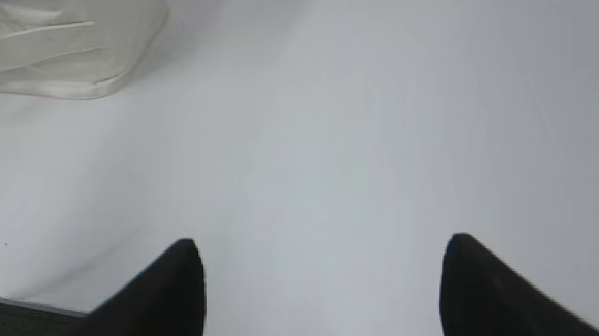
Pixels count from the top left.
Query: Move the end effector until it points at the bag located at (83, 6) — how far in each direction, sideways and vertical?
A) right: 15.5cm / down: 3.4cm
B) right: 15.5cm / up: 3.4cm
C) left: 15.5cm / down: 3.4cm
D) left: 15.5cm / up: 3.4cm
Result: D)
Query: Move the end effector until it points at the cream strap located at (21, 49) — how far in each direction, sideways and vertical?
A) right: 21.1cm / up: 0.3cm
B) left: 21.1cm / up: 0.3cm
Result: B)
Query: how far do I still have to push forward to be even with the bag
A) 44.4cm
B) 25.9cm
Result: B)
